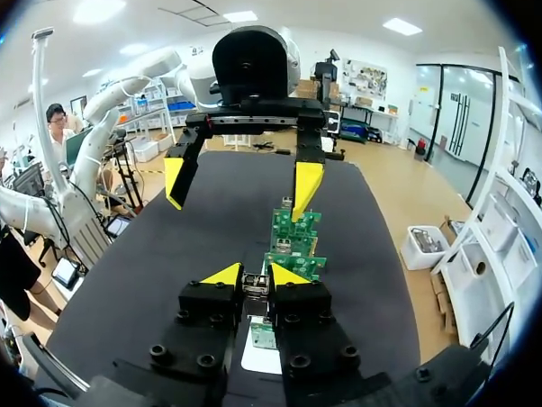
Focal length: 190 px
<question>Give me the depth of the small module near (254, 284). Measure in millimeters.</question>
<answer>102</answer>
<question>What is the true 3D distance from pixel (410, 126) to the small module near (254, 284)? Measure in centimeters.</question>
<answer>498.4</answer>
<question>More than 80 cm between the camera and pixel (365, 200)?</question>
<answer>no</answer>
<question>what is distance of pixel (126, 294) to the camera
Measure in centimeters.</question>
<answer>25.2</answer>
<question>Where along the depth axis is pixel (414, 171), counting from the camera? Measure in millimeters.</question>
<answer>2525</answer>
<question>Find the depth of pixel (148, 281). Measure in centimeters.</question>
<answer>28.7</answer>
